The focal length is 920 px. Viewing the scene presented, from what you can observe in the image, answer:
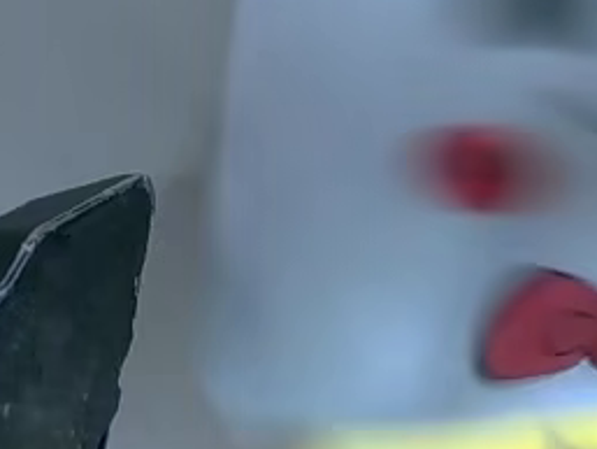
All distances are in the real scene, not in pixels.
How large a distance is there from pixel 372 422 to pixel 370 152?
26 millimetres

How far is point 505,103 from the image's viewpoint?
7.9 cm

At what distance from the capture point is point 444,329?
0.084 meters

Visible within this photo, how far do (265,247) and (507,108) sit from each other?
27 mm

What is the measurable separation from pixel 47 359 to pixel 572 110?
0.048m

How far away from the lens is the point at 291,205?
0.284ft

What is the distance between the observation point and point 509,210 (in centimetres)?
8.1

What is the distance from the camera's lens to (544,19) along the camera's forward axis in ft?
0.253

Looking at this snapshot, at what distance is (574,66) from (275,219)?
0.031m

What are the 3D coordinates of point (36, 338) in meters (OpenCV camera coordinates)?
(-0.020, 0.009, 0.075)

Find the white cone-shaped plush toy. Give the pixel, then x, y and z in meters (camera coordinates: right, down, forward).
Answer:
[558,119], at (0.023, -0.009, 0.078)

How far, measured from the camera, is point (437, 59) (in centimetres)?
7.9

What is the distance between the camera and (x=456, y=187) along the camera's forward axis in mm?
81

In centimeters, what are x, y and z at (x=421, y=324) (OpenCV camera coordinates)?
(1.1, 0.9, 8.4)

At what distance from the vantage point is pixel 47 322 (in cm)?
7.8
